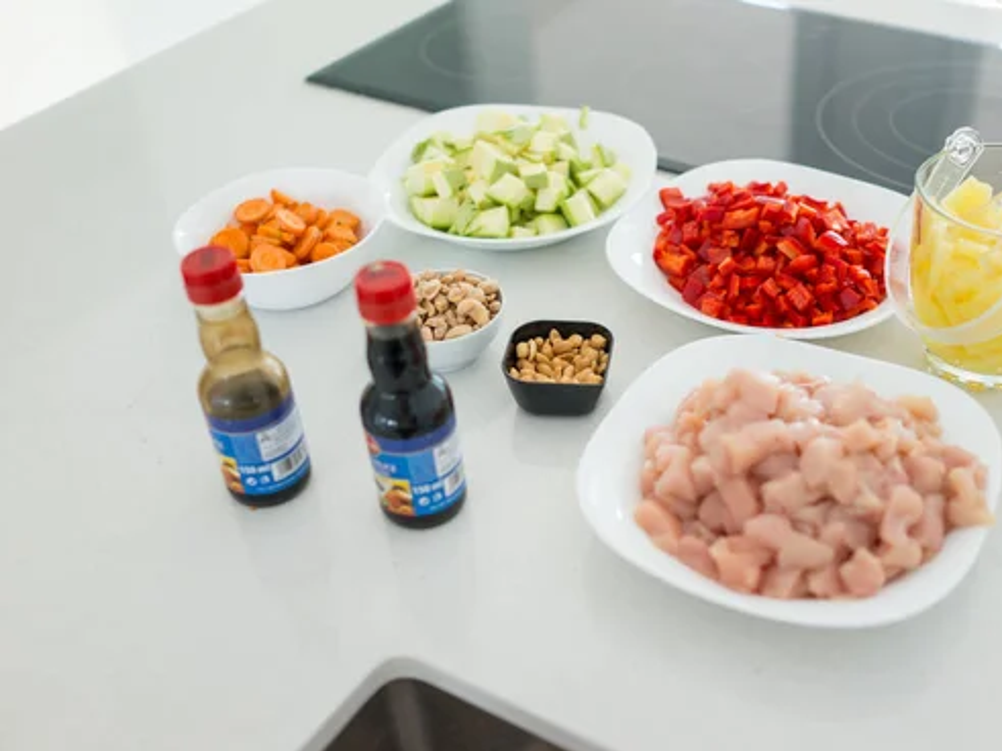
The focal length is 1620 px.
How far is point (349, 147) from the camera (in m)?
1.393
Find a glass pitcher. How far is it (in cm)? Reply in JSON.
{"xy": [992, 270], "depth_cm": 104.3}
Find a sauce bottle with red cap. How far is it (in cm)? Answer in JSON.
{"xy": [407, 407], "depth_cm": 92.7}
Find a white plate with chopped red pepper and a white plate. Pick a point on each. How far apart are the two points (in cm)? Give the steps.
White plate with chopped red pepper: pixel (762, 249), depth: about 113.4 cm
White plate: pixel (774, 354), depth: about 106.8 cm
Gap across the image: about 7.5 cm
Depth gap = 113.4 - 106.8 = 6.6 cm
Distance = sqrt(gap across the image^2 + depth gap^2) = sqrt(7.5^2 + 6.6^2) = 10.0 cm
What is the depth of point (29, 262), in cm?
124.5
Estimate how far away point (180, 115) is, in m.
1.460
